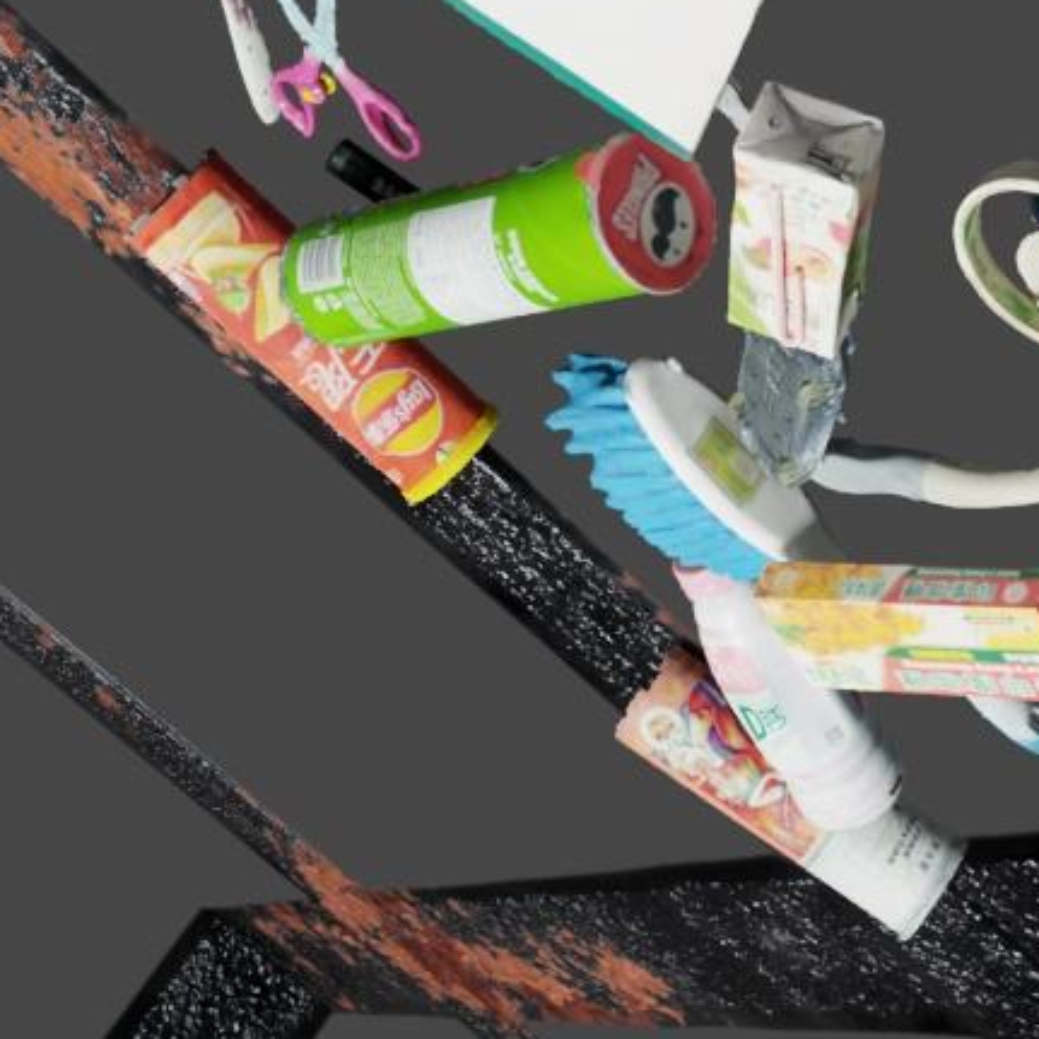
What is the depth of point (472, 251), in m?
0.986
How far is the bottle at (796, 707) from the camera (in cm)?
123.2
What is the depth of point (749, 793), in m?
1.300
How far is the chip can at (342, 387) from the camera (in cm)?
121.5
